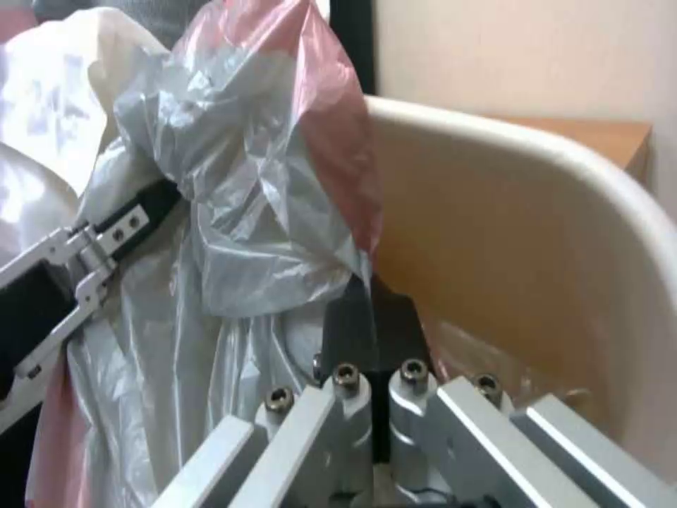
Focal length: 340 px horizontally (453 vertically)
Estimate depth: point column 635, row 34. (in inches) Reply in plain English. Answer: The scene depth at point column 635, row 34 is 17.5 inches.
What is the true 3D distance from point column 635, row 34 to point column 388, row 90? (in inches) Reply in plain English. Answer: From point column 635, row 34 to point column 388, row 90 it is 16.6 inches.
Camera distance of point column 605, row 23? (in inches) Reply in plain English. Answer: The camera is separated from point column 605, row 23 by 18.2 inches.
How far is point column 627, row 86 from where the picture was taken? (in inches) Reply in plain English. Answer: From the lens, point column 627, row 86 is about 18.3 inches away.
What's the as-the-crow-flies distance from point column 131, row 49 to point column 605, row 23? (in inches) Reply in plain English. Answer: From point column 131, row 49 to point column 605, row 23 it is 23.4 inches.
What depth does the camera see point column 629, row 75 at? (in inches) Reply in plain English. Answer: From the viewpoint of this photo, point column 629, row 75 is 18.1 inches away.
